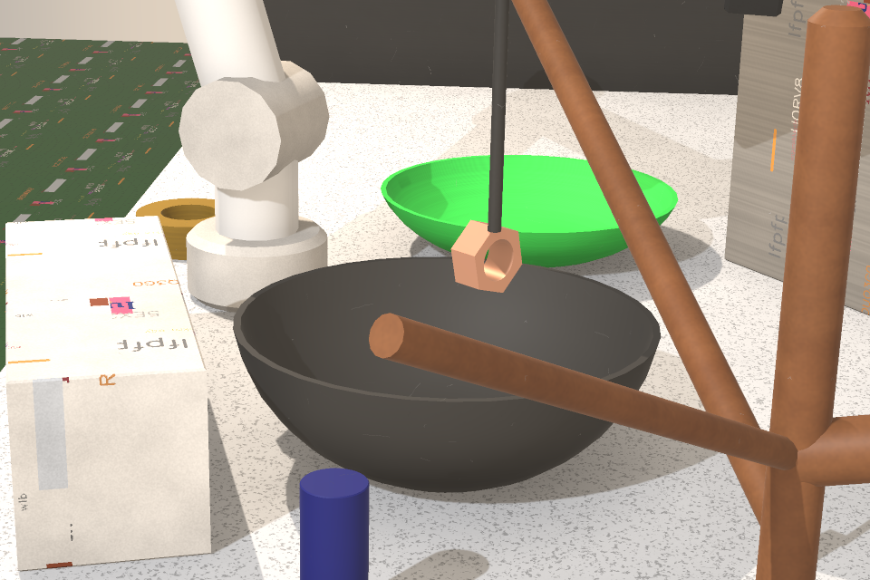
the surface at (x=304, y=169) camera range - 111.4 centimeters
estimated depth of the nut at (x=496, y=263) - 42.1 centimeters
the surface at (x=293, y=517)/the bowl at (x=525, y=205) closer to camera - the surface at (x=293, y=517)
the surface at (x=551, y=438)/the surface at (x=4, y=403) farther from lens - the surface at (x=4, y=403)
